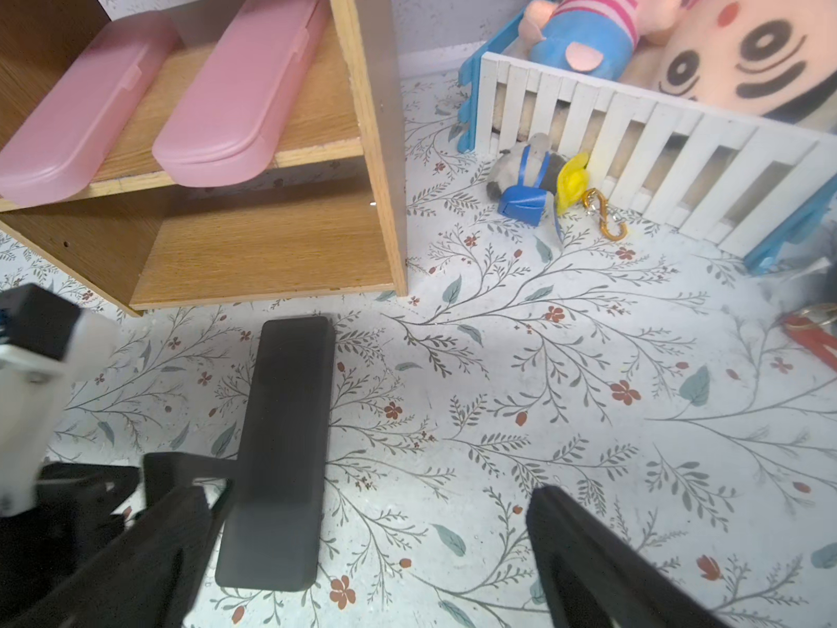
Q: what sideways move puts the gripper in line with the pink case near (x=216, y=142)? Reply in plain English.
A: Looks like 8.7 centimetres to the left.
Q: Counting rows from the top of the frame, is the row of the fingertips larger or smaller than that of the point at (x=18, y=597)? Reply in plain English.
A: The row number is smaller for the fingertips.
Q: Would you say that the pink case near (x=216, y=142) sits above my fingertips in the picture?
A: Yes.
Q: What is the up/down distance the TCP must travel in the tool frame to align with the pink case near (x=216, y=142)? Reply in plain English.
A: It's 7.8 centimetres up.
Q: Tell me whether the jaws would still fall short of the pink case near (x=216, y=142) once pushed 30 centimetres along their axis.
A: no
